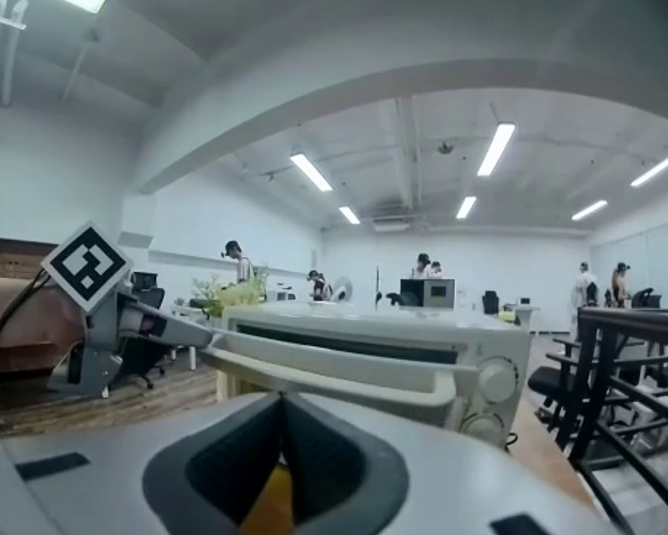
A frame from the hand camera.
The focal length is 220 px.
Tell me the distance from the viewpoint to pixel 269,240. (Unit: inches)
Estimated at 167.0 in.

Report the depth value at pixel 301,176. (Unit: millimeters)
It's roughly 3933 mm from the lens.

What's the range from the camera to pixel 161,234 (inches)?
88.3 in from the camera.

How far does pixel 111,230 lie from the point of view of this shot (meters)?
About 1.651 m.

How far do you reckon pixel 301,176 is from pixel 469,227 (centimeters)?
~422.0 cm

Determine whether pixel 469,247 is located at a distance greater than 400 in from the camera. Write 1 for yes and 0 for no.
0

